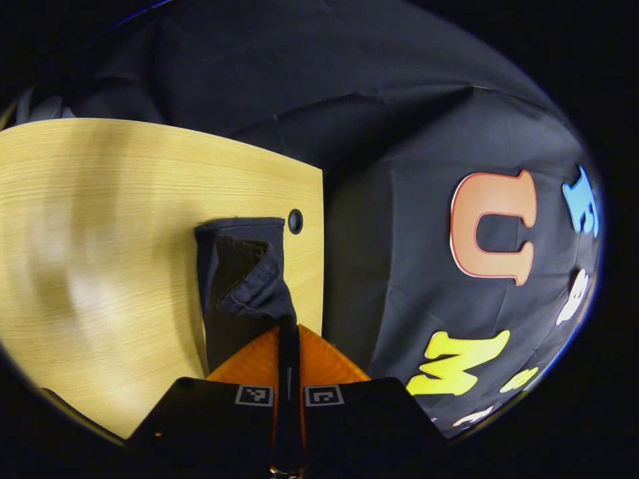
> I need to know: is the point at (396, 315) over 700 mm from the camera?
No
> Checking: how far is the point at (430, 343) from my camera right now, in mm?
Close to 404 mm.
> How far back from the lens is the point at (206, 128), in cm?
Close to 52.6 cm.
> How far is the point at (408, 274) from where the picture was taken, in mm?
The camera is 423 mm from the point at (408, 274).
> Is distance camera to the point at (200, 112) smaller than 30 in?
Yes
